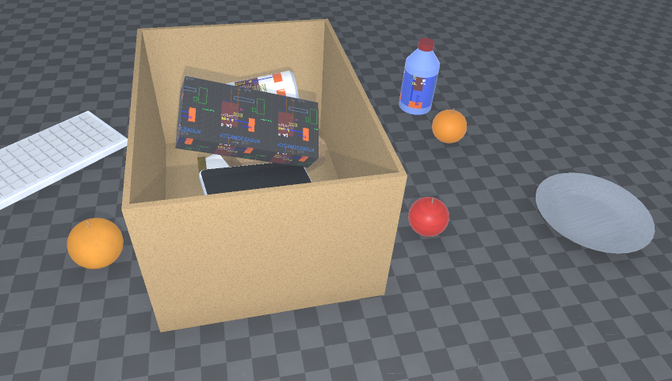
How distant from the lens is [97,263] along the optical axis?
70.0 cm

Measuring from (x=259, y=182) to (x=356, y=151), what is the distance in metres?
0.148

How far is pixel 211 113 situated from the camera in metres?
0.678

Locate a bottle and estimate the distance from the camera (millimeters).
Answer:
(419,78), 1002 millimeters

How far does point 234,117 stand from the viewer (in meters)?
0.691

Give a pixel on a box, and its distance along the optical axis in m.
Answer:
[246,123], 0.696 m

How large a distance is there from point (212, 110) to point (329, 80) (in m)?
0.256

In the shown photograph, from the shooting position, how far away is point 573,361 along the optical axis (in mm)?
663

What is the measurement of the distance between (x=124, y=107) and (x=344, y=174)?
0.483 metres

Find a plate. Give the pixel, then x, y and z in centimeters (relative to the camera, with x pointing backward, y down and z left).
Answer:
(595, 213), at (-86.4, 3.8, -43.2)

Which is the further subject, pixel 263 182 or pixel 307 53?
pixel 307 53

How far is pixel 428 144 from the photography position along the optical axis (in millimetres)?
986

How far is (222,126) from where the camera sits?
2.229 ft

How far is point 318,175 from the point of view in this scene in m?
0.897

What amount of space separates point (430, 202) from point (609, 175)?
39.2cm

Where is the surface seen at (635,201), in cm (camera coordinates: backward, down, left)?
(-86.8, 1.8, -50.2)

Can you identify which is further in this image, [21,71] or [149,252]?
[21,71]

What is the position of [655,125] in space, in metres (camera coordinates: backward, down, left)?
(-1.074, -0.134, -0.662)

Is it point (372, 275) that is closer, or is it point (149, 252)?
point (149, 252)

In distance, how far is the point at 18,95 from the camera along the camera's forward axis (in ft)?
3.383
